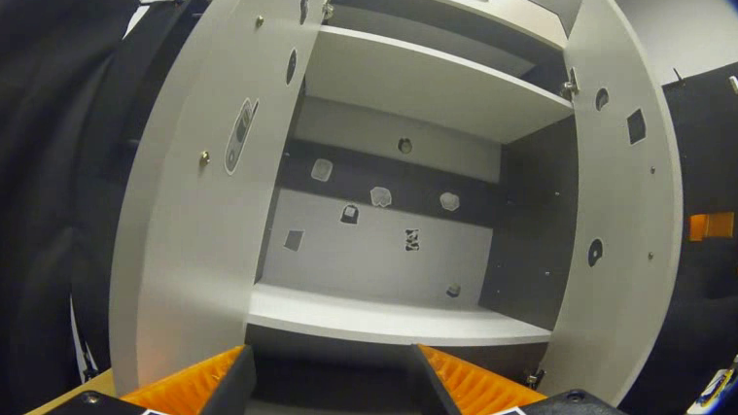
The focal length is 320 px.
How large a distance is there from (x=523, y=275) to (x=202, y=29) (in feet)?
2.073

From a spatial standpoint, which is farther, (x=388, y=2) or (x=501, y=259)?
(x=501, y=259)

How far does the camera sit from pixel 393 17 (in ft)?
1.691

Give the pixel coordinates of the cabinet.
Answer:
(394, 314)

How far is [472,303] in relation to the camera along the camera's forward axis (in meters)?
0.681

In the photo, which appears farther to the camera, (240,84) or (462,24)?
(462,24)

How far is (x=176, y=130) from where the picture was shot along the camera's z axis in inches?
3.98

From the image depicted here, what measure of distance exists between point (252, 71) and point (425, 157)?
540 millimetres

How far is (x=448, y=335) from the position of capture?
381 millimetres

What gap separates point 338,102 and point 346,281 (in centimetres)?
43.7

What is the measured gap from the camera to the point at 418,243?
25.98 inches

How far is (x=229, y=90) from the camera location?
0.145 metres

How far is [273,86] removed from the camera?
0.750 feet

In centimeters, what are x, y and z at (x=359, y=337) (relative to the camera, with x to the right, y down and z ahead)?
(-0.8, 18.0, 34.8)

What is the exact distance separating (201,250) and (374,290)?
52.6 cm

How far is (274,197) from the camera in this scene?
0.589m

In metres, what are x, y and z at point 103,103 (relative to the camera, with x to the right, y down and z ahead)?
(-0.771, -0.352, 0.616)

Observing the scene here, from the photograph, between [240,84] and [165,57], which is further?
[165,57]
